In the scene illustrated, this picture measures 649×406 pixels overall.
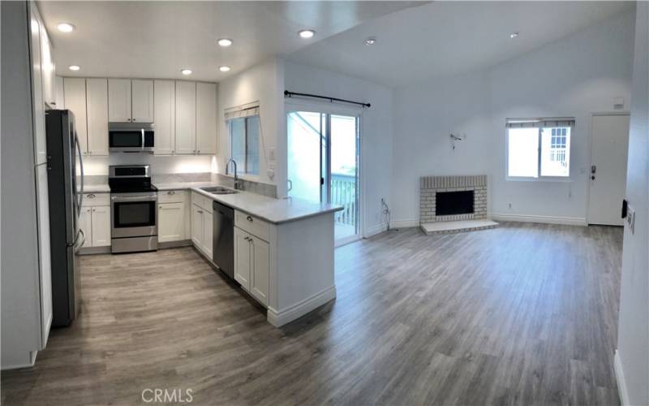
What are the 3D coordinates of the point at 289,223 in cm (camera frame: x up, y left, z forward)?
(-16, 28, 319)

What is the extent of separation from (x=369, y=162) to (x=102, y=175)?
13.3 ft

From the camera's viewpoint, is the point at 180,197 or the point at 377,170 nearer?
the point at 180,197

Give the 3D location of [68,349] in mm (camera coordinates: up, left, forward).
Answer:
(-1027, 1796, 2811)

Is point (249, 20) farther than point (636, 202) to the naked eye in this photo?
Yes

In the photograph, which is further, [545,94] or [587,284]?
[545,94]

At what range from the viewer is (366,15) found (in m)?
3.10

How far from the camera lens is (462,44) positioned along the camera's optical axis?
223 inches

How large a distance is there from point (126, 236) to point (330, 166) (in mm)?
2962

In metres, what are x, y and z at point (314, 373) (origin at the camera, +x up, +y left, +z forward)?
(-1.06, 0.06, 2.51)

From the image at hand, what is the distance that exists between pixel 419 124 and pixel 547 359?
5.40 meters

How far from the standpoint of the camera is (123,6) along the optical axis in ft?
9.82

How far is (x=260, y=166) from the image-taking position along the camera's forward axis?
481cm

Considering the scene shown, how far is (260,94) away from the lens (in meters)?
4.68

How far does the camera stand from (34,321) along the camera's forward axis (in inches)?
101

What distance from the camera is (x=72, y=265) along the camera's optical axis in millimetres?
3252

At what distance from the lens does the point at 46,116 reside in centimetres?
300

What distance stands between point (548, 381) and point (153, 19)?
3.85 metres

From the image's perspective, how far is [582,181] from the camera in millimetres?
7430

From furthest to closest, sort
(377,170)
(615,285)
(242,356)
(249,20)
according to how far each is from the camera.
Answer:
(377,170)
(615,285)
(249,20)
(242,356)

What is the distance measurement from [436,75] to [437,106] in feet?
2.26

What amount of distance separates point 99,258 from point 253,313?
9.55ft

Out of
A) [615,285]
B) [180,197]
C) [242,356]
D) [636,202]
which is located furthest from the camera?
[180,197]
